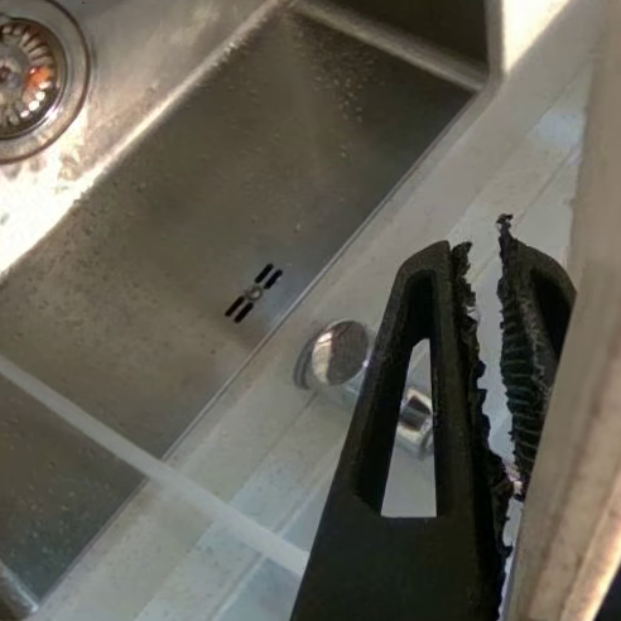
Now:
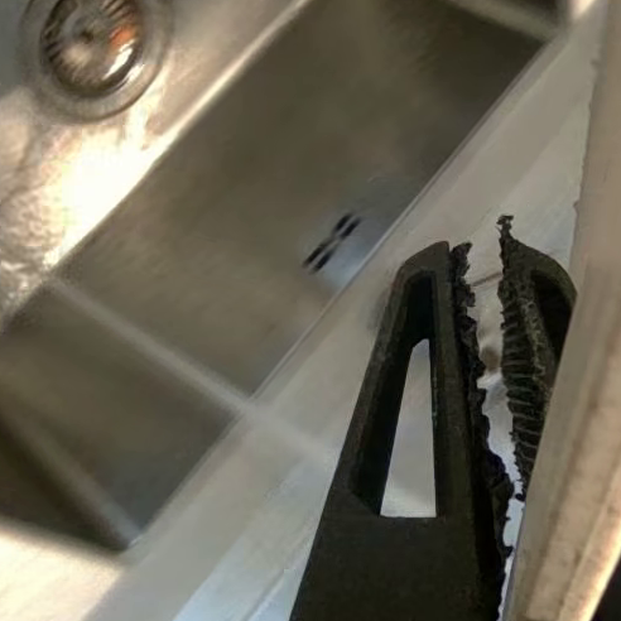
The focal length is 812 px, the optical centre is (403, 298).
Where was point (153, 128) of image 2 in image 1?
[70, 171]
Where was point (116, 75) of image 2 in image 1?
[32, 116]
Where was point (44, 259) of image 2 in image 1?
out of view
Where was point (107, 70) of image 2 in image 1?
[23, 110]
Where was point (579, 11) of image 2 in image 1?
[511, 62]
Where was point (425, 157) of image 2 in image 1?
[352, 206]
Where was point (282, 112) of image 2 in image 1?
[206, 158]
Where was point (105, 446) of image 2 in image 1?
[6, 505]
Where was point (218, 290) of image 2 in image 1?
[134, 340]
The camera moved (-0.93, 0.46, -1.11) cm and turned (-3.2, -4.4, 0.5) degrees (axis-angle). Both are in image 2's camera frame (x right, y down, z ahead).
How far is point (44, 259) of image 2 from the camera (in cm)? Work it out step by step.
Same point in image 1: out of view, so can't triangulate
Depth by eye ≈ 60.1 cm
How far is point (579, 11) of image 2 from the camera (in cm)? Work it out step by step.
Same point in image 1: (511, 62)
Lens distortion: small
Without the rotation = (511, 62) rotated by (3.2, 4.4, -0.5) degrees = (576, 7)
Disparity in y = 7 - 11 = -4 px, too small to triangulate
Depth by eye ≈ 62.7 cm
